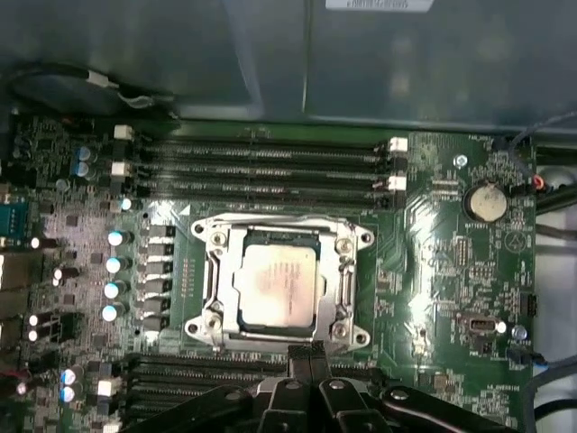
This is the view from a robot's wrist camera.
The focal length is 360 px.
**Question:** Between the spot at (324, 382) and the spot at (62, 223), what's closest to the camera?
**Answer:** The spot at (324, 382).

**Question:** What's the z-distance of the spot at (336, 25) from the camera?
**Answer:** Roughly 11.4 centimetres.

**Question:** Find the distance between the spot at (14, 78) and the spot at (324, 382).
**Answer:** Roughly 17.3 centimetres.

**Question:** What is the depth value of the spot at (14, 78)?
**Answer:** Roughly 15.0 centimetres.

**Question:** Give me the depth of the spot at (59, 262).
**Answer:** Roughly 20.3 centimetres.

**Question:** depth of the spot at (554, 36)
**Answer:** Roughly 11.5 centimetres.

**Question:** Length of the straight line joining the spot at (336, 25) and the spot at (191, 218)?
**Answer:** Roughly 12.9 centimetres.

